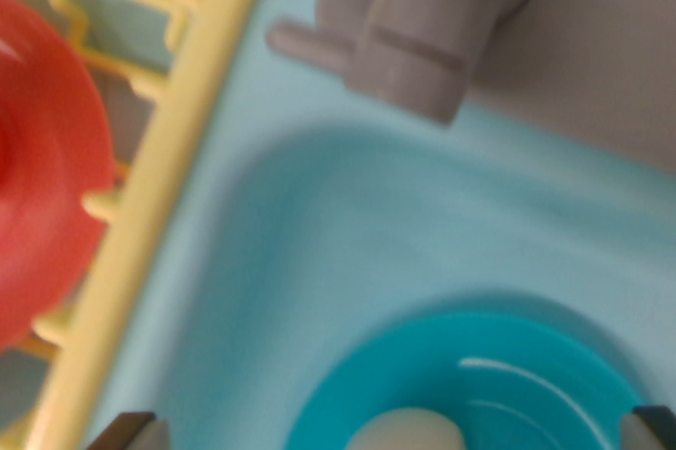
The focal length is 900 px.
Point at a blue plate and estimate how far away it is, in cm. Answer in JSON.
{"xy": [534, 400], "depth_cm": 22.4}
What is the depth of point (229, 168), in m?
0.178
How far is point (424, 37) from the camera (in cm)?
12.7
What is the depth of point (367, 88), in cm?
13.0
